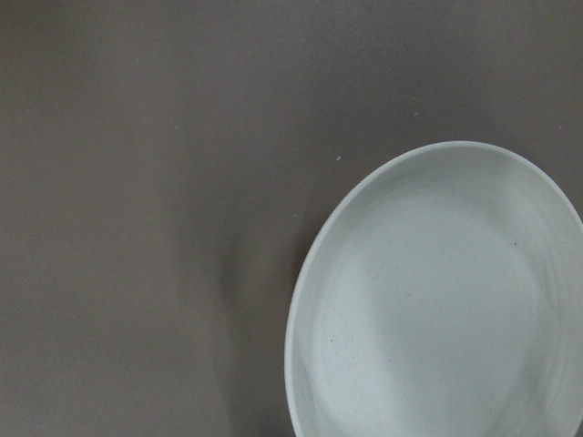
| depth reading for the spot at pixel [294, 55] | 210 mm |
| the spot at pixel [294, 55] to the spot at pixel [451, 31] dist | 101 mm |
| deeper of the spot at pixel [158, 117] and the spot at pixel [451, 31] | The spot at pixel [451, 31] |
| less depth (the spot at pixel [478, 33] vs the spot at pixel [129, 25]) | The spot at pixel [129, 25] |
